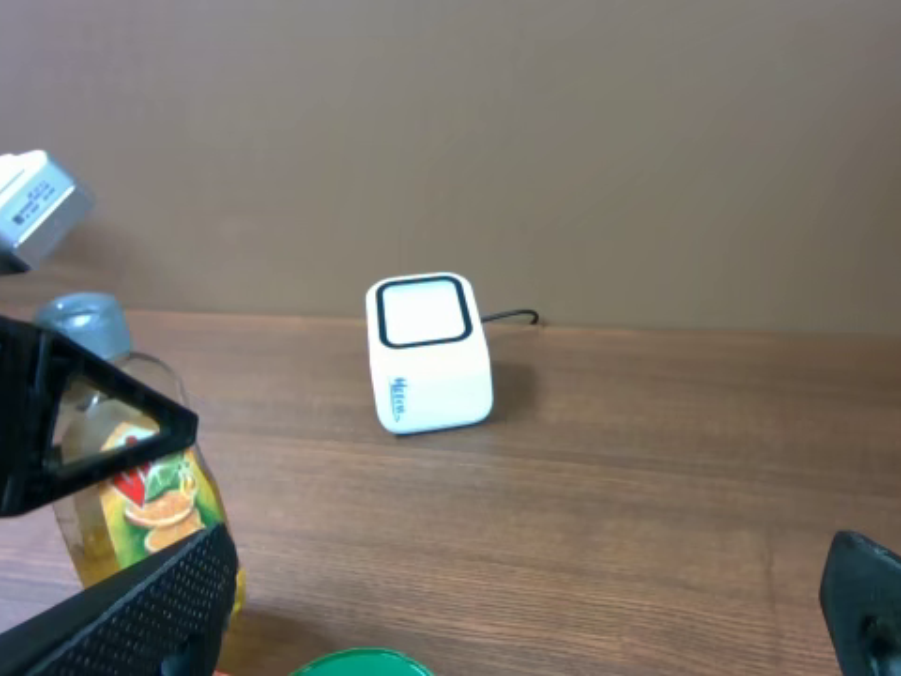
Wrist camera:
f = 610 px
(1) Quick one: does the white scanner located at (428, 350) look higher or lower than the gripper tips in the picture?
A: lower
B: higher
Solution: B
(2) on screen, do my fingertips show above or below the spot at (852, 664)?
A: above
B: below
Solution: A
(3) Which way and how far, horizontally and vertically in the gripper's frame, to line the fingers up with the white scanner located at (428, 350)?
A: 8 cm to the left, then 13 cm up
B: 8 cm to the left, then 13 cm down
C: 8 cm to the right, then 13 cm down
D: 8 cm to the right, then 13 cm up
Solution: B
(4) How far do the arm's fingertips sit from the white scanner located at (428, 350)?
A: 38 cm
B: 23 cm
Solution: A
